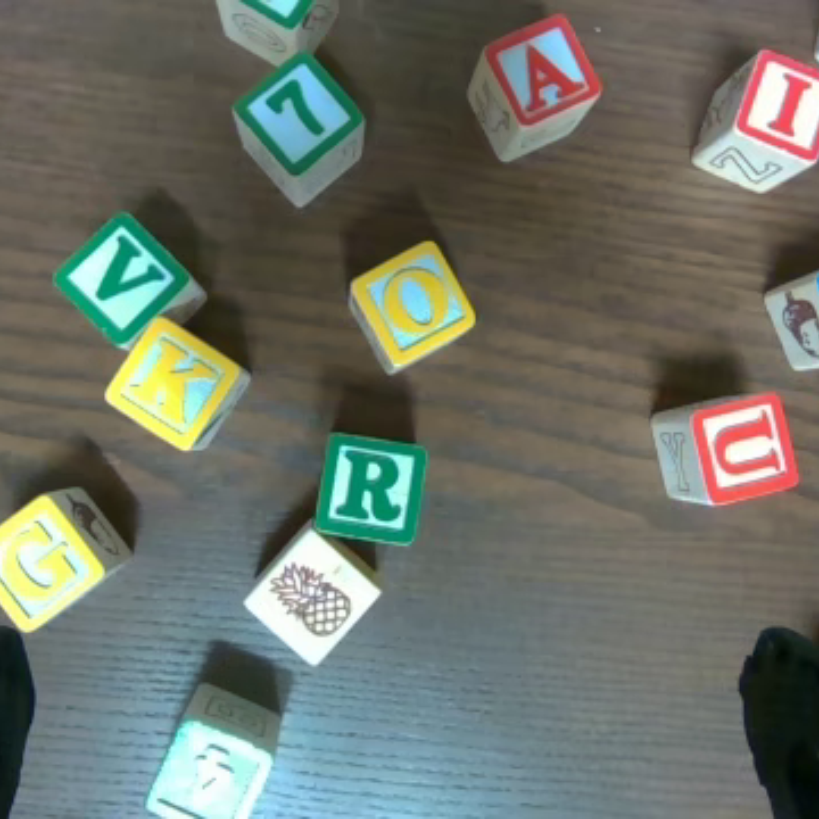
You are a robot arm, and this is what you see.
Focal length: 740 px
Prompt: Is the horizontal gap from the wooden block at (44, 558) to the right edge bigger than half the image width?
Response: Yes

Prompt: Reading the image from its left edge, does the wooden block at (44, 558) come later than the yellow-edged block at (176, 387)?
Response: No

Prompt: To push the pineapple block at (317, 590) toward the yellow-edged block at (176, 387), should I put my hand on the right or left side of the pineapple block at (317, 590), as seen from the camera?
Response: Right

